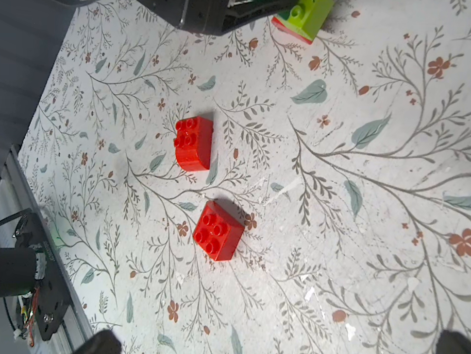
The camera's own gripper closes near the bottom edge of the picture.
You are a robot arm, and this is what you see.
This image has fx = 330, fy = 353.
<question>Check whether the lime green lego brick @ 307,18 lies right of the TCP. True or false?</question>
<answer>True.</answer>
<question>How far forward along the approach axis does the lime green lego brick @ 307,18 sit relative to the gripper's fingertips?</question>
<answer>Approx. 20cm.</answer>
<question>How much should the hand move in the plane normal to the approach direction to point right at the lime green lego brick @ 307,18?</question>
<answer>Right by 2cm, then up by 7cm.</answer>
